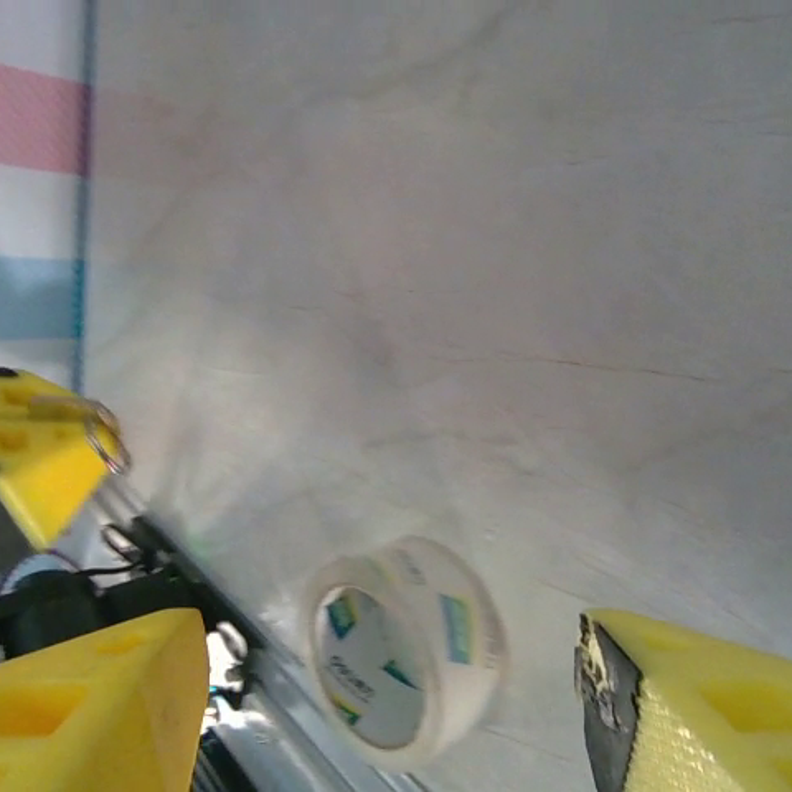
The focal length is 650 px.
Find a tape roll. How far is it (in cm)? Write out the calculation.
Pixel: (429, 609)
Edge pixels: (346, 559), (461, 736)
Span in pixels = √((461 - 346)² + (736 - 559)²) = 211 px
Physical span ≈ 9.5 cm
Depth = focal length · physical span / span in pixels = 650 · 9.5 / 211 = 29.3 cm
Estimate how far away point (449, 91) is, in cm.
30.1
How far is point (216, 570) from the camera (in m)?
0.505
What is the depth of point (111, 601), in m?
0.487
